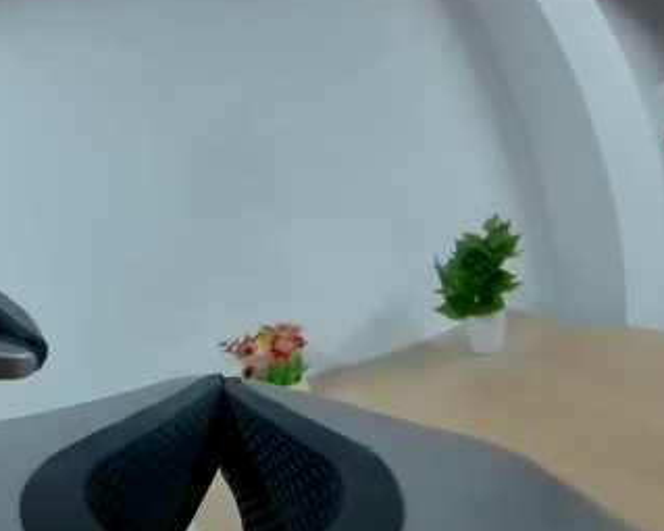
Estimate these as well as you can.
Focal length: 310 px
Range to the point at (421, 11) in inches? Answer in a sentence.
From the viewpoint of this photo, the point at (421, 11) is 46.8 in away.
how far between the point at (265, 161) and the point at (359, 367)
Use inches. Answer in a sentence.
In the real scene, the point at (265, 161) and the point at (359, 367) are separated by 27.8 in, point to point.
Camera distance of the point at (332, 169) in inches? Answer in a sentence.
From where the picture was taken, the point at (332, 169) is about 41.5 in away.
I need to know which is nearer the camera, the point at (481, 53) or the point at (92, 223). Answer in a sentence.
When the point at (481, 53) and the point at (92, 223) are compared by distance to the camera, the closer is the point at (92, 223).
Estimate depth: the point at (359, 367). Use inches. Answer in a sentence.
The distance from the camera to the point at (359, 367) is 37.3 in.
I need the actual distance from the point at (400, 105) to the point at (92, 223), not the on-screen one. Use inches. Answer in a sentence.
distance from the point at (400, 105) to the point at (92, 223) is roughly 47.3 in
Which is the more faraway one, the point at (400, 105) or the point at (265, 161)? Answer in a sentence.
Of the point at (400, 105) and the point at (265, 161), the camera is farther from the point at (400, 105).
How far are the point at (332, 169) and the point at (421, 11) from each other in inches? Answer in a sentence.
The distance separating the point at (332, 169) and the point at (421, 11) is roughly 35.6 in.
